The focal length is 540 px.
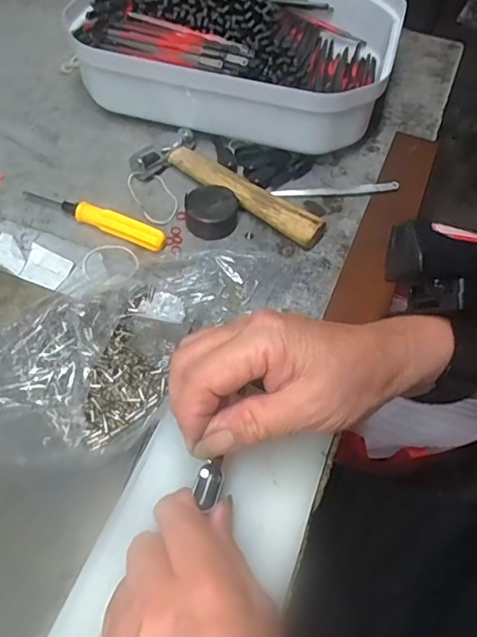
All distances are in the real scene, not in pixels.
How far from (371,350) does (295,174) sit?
9.12 inches

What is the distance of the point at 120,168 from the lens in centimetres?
43.1

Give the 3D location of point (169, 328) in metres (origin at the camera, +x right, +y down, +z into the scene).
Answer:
(-0.044, 0.006, 0.350)

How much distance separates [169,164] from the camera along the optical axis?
438 millimetres

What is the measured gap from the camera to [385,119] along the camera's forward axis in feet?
1.628

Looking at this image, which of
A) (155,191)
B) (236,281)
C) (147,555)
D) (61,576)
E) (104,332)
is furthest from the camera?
(155,191)

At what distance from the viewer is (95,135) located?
0.458m

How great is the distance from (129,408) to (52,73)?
0.366m

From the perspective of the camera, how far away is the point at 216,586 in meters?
0.209

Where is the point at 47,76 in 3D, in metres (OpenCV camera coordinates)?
(-0.182, -0.230, 0.507)

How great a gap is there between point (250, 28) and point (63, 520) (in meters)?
0.411

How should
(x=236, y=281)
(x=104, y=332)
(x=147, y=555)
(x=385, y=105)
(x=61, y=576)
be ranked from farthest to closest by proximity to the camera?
(x=385, y=105)
(x=236, y=281)
(x=104, y=332)
(x=61, y=576)
(x=147, y=555)

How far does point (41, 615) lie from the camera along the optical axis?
26.1 cm

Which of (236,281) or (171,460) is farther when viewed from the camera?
(236,281)

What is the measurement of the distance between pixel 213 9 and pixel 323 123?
0.511 feet

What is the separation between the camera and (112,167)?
0.432 m

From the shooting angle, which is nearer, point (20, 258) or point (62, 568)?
point (62, 568)

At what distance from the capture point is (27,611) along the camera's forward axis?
26.2cm

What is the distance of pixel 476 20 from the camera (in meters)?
2.101

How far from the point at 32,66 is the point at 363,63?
1.070 feet

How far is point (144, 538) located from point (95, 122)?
0.357 meters

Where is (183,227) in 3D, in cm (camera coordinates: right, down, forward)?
(-4.1, -6.8, 40.5)

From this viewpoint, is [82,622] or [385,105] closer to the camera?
[82,622]
